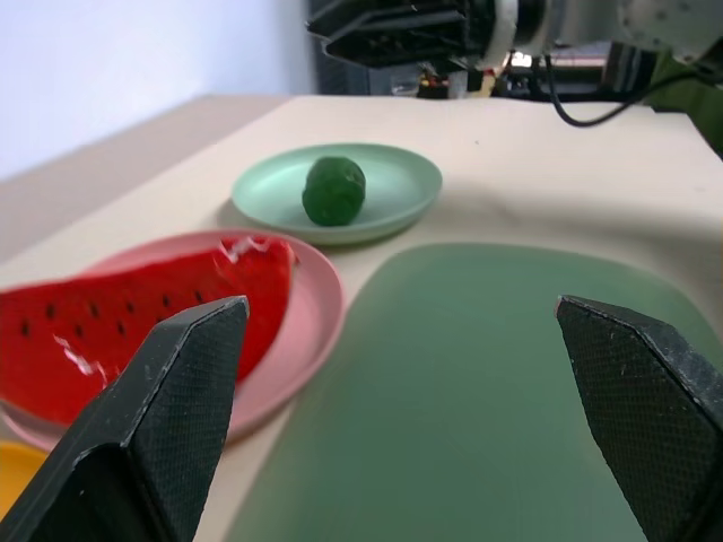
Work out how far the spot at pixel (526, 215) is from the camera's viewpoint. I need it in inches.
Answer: 14.5 inches
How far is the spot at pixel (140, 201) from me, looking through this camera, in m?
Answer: 0.465 metres
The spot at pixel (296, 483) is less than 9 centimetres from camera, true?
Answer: no
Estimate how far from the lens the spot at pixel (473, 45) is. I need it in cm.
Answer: 26.5 centimetres
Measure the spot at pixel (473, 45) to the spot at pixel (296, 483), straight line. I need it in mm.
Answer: 258 millimetres
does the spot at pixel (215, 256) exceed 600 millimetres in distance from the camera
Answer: no
